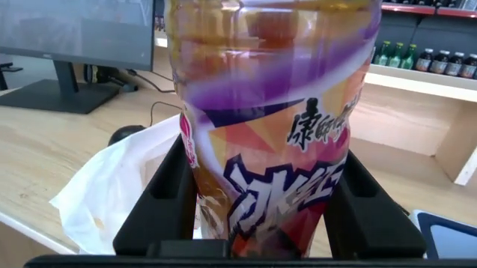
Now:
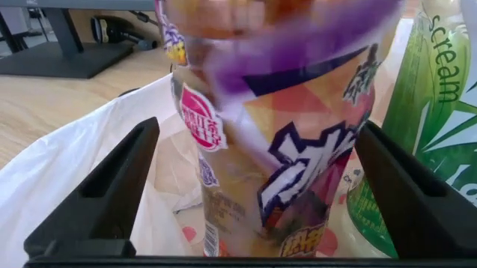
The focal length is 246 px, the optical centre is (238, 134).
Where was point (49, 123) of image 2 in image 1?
[65, 146]
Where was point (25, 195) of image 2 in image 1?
[103, 177]
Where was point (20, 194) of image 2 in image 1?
[101, 176]
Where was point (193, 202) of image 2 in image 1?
hidden
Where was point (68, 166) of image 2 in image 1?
[116, 167]
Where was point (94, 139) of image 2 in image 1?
[126, 155]
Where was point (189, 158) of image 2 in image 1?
hidden
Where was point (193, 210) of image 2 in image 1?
hidden
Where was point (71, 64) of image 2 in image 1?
[70, 101]
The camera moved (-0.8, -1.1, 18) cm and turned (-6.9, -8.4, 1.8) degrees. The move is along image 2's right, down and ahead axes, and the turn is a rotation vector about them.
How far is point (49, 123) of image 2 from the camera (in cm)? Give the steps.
Match in image 1: (65, 146)
Lens distortion: small
Corrected for the turn = (65, 146) rotated by (6.9, 8.4, -1.8) degrees = (114, 121)
Disparity in x = 114 - 49 = 65 px
Pixels from centre = 114 - 238 = -124 px
Depth = (focal length · move right - pixels from centre · move ahead) / disparity = (246 · (-0.8) - (-124) · 18) / 65 = (-196.8 - (-2232)) / 65 = 2035.2 / 65 = 31.3 cm
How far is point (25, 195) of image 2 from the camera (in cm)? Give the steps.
Match in image 1: (103, 177)
Lens distortion: small
Corrected for the turn = (103, 177) rotated by (6.9, 8.4, -1.8) degrees = (149, 148)
Disparity in x = 149 - 25 = 124 px
Pixels from centre = 149 - 238 = -89 px
Depth = (focal length · move right - pixels from centre · move ahead) / disparity = (246 · (-0.8) - (-89) · 18) / 124 = (-196.8 - (-1602)) / 124 = 1405.2 / 124 = 11.3 cm
